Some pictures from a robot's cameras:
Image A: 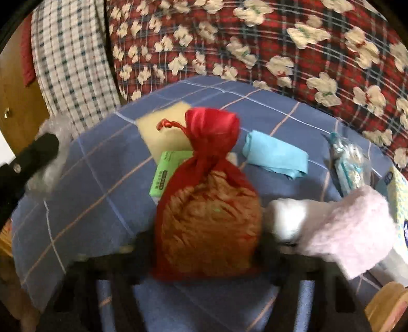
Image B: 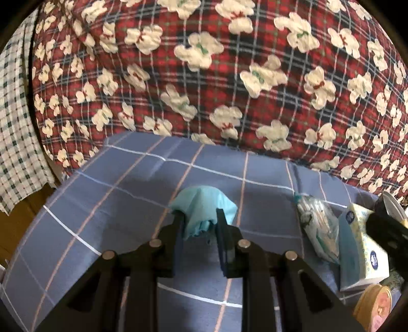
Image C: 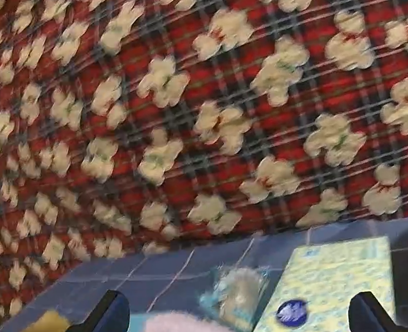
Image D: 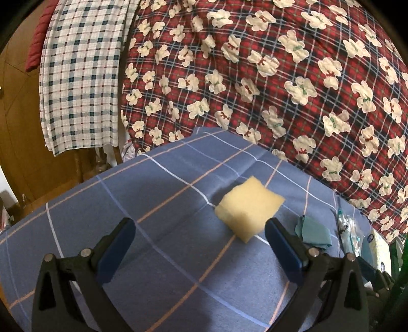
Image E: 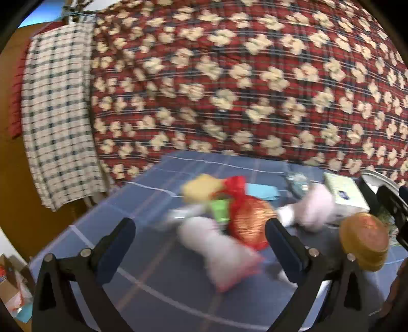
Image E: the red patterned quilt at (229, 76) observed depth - 380 mm
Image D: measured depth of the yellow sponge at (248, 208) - 158 mm
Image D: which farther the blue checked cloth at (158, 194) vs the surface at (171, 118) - The surface at (171, 118)
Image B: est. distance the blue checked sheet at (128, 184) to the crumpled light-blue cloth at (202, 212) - 154 mm
